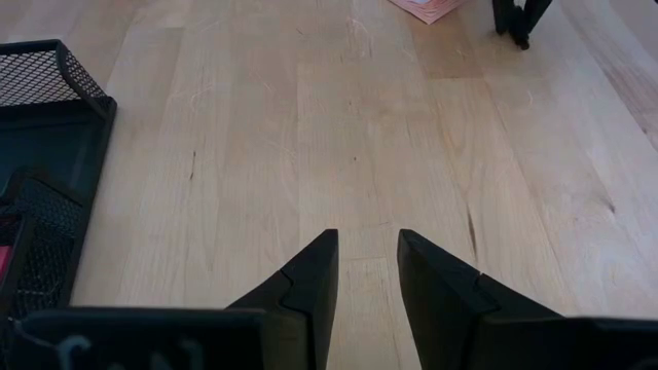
(1) Give the along-axis distance from the fingertip plane to the organizer at pixel column 58, row 111. Give it in m. Just the number.
Solution: 0.13
(2) For the next grasp on the organizer at pixel column 58, row 111, shift left or shift right?
Solution: left
